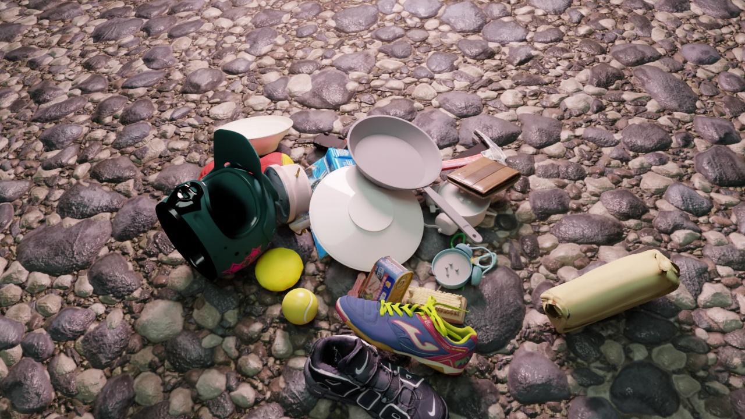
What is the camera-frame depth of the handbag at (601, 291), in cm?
89.8
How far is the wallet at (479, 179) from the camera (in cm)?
107.8
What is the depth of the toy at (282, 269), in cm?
103.7
